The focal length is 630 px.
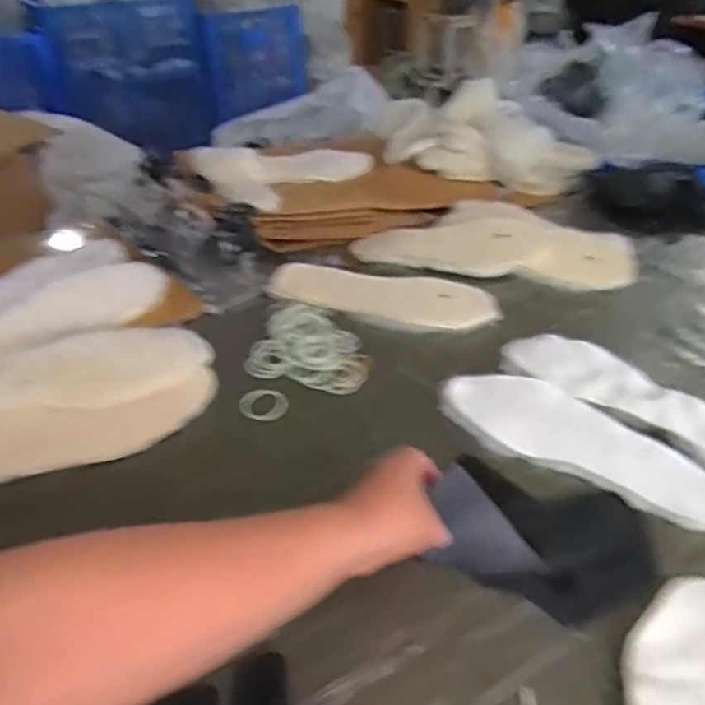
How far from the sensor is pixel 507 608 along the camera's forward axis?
507mm

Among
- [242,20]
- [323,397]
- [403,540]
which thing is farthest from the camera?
[242,20]

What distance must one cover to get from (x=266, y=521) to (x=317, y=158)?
2.736ft

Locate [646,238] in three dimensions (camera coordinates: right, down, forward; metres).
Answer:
(0.448, -0.175, 0.929)

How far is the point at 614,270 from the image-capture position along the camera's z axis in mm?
841

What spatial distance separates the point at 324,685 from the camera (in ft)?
1.505

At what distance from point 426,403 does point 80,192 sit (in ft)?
3.596

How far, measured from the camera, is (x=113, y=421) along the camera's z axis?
62.0 cm

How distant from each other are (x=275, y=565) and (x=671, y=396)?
46.1cm

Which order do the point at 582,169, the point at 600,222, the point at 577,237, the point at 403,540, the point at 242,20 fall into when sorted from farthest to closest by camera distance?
the point at 242,20, the point at 582,169, the point at 600,222, the point at 577,237, the point at 403,540

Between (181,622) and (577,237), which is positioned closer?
(181,622)

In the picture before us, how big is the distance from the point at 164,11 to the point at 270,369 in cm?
212.0

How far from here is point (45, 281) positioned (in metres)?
0.783

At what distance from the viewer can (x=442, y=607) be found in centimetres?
50.4

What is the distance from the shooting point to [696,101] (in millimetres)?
1141

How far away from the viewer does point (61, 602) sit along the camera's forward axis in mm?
332

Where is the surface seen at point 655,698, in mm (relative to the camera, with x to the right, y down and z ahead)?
(201, 228, 431)

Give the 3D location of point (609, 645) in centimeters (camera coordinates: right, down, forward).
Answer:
(18.9, 21.3, 47.6)

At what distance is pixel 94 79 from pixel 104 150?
3.761ft

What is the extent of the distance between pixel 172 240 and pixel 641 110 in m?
0.912

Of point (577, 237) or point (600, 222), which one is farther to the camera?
point (600, 222)

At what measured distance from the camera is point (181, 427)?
2.107 feet

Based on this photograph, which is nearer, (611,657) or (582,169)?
(611,657)
